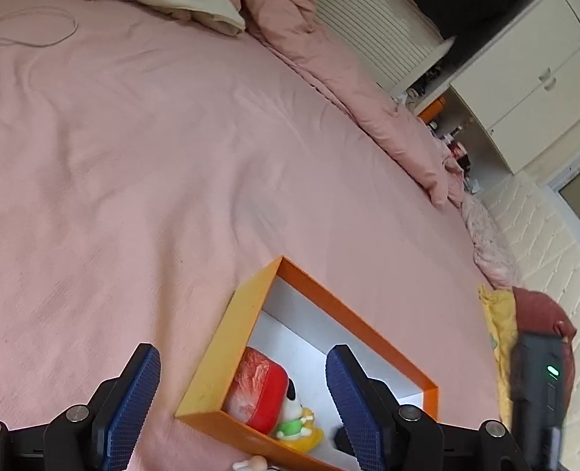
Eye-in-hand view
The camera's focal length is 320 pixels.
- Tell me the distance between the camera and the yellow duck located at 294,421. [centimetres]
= 20.5
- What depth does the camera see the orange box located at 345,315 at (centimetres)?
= 25.9
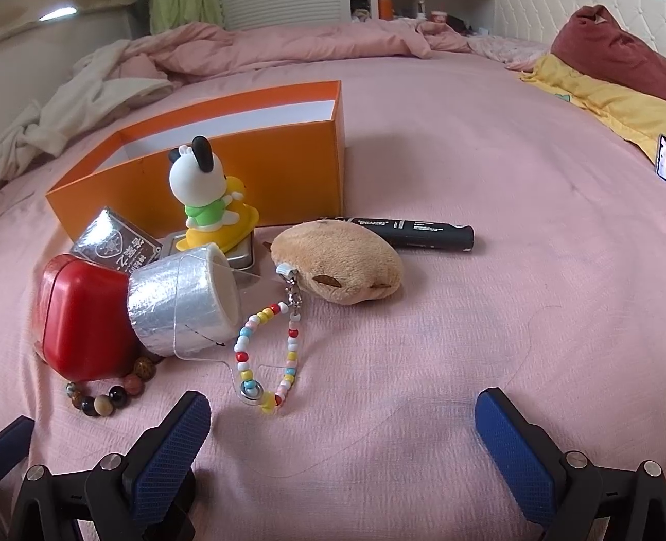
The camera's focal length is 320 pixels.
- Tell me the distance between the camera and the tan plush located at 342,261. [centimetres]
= 12.6
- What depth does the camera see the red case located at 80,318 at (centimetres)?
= 10.2
